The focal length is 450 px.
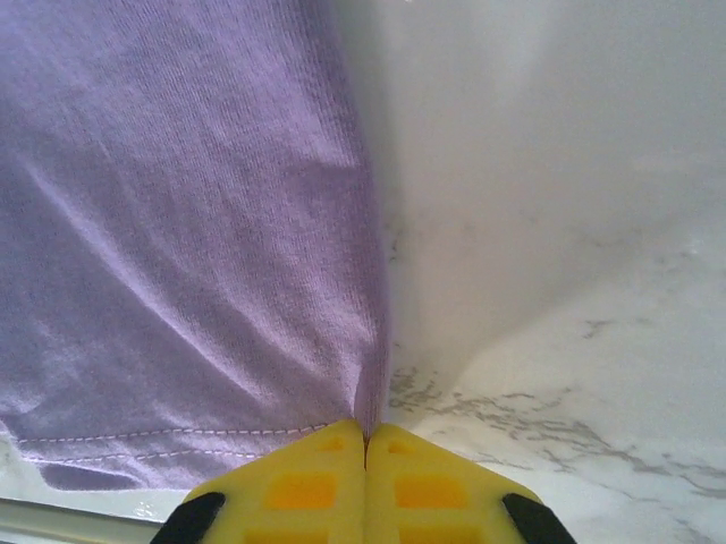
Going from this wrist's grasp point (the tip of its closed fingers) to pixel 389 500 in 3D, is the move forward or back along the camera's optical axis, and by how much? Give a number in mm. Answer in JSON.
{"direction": "back", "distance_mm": 30}

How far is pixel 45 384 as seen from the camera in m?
0.121

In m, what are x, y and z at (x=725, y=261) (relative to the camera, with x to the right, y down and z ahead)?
(0.055, -0.002, 0.067)

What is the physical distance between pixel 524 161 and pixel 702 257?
31 millimetres

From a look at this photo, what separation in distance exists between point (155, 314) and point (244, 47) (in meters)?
0.062

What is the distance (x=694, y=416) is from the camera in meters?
0.080

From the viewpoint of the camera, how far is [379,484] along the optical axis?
6.7 cm

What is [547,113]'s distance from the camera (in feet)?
0.211

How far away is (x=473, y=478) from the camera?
6.8cm

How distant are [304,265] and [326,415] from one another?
1.44 inches

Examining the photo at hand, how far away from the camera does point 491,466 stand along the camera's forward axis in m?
0.098

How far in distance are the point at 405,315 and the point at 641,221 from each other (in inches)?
1.66

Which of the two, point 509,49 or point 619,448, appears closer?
point 509,49

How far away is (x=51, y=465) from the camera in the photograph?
13.5cm

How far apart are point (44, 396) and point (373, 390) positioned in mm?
96

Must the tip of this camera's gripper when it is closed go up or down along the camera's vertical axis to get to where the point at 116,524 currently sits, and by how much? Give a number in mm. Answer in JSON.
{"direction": "down", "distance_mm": 53}

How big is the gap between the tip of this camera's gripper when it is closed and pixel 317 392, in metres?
0.016

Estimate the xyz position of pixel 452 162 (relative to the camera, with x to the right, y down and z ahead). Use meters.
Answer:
(0.014, -0.018, 0.071)

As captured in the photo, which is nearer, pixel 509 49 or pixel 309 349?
pixel 509 49

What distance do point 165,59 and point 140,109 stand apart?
0.011 meters

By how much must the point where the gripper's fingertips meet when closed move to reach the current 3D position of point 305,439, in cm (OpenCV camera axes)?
(-1.1, -0.6, -1.1)

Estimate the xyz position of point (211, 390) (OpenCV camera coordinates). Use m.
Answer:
(-0.036, 0.028, 0.107)

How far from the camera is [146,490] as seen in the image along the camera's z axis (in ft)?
0.431

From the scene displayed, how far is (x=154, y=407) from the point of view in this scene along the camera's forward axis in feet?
0.373
